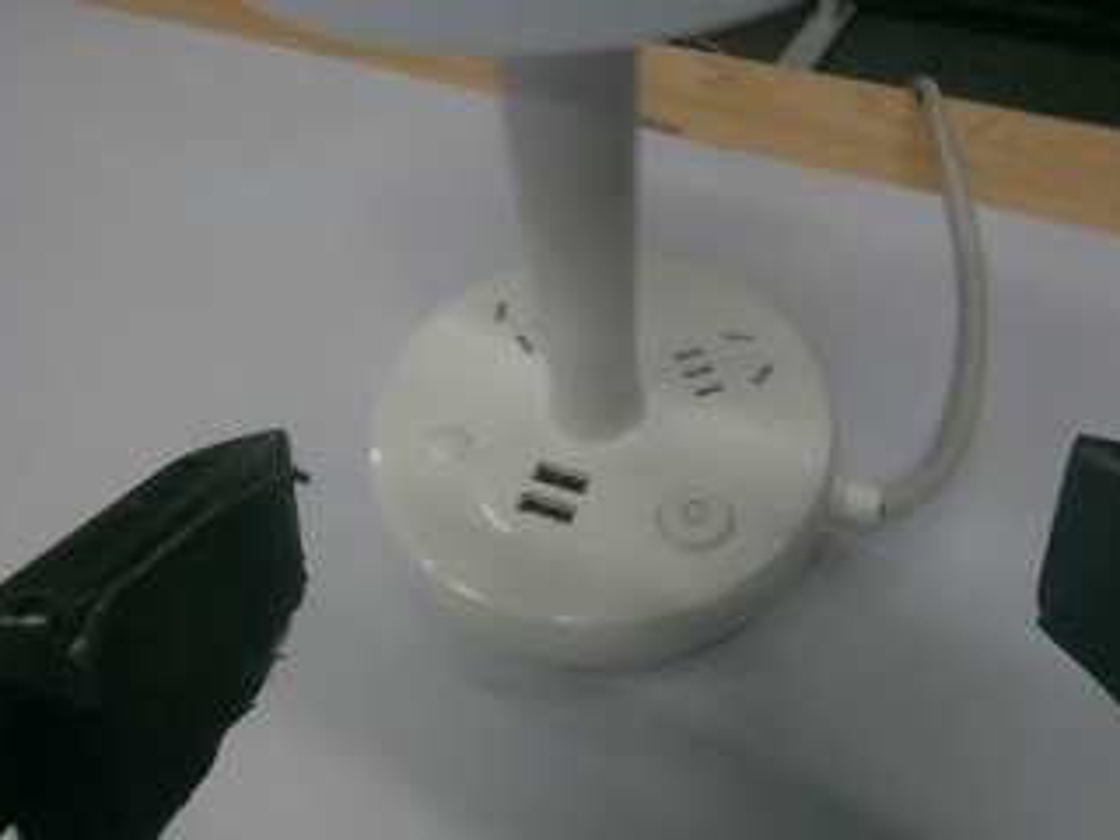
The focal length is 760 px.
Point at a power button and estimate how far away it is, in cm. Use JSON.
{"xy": [694, 519], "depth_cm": 17.1}
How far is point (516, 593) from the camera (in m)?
0.17
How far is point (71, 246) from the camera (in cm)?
28.8
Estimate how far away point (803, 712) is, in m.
0.17
